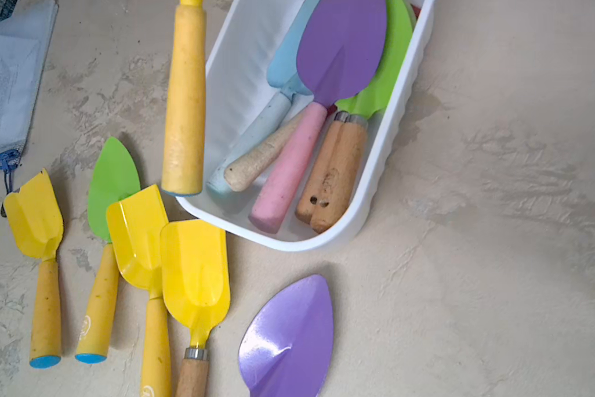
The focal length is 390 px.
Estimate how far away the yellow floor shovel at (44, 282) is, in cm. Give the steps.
Physical size ≈ 20.0 cm
Endpoints: (27, 182), (58, 362)
Size in the image = √((58 - 27)² + (362 - 182)²) = 183 px
Distance from the camera = focal length × physical size / size in the image = 390 × 20.0 / 183 = 42.6 cm
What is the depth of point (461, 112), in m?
0.307
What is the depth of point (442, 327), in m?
0.272
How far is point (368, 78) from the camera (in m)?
0.309
